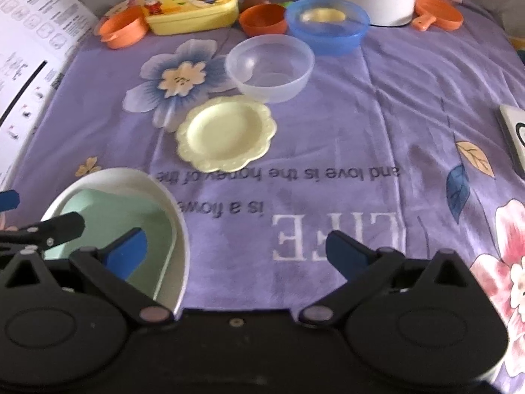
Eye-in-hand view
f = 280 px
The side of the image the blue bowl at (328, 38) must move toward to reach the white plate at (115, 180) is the left.
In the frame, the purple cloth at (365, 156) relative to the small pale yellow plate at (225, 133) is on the right.
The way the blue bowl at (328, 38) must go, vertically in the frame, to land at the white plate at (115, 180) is down.
